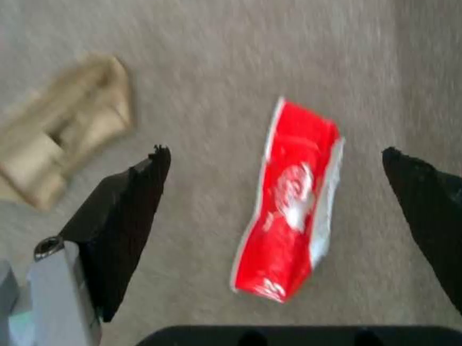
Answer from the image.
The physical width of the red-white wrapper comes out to 0.072 meters.
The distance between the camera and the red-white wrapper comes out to 0.239 meters.
